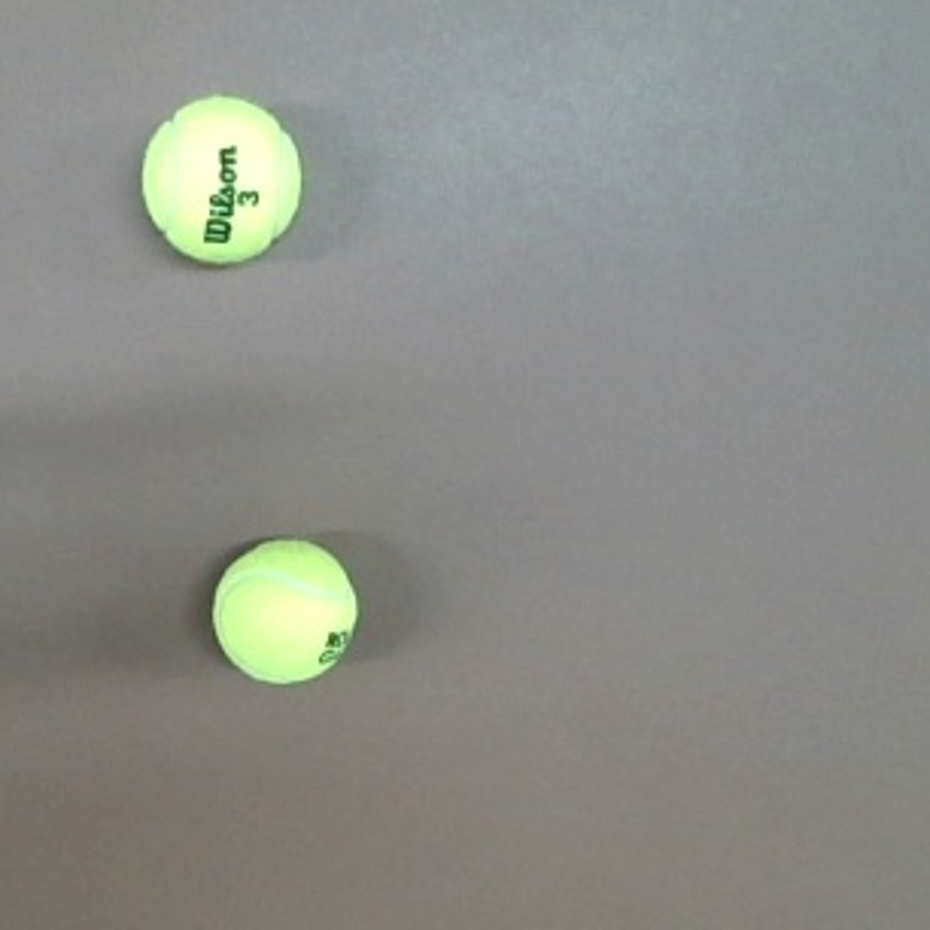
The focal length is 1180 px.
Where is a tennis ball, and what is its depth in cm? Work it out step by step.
Location: (220, 165)
Endpoints: (221, 98), (221, 262)
Size in pixels = 262 − 98 = 164 px
Physical size ≈ 6.7 cm
Distance from the camera = focal length × physical size / size in pixels = 1180 × 6.7 / 164 = 48.2 cm
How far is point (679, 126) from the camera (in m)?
0.53
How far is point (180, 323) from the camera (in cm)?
55.9
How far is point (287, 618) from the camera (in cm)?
53.1
